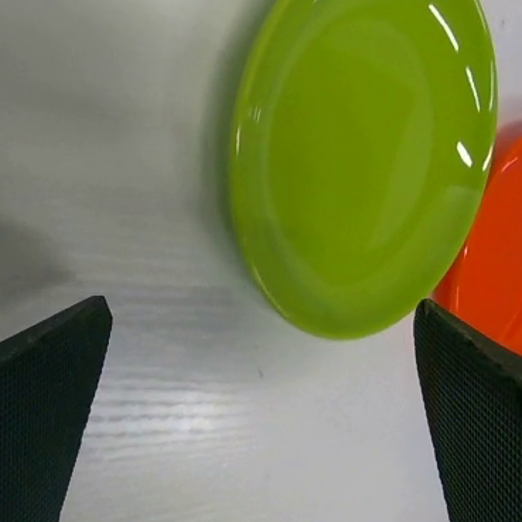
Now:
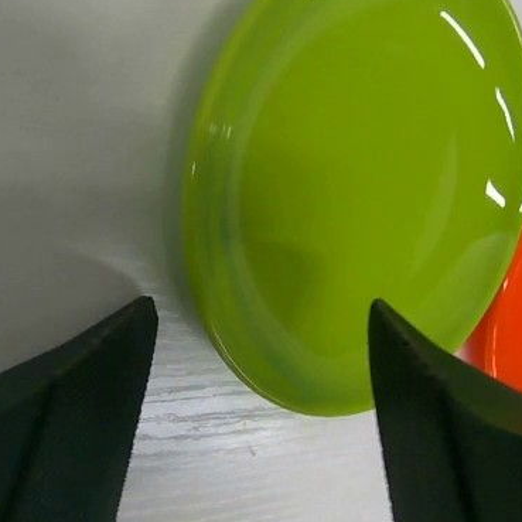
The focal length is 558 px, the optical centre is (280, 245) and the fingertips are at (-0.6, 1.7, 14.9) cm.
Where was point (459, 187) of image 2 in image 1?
[434, 149]
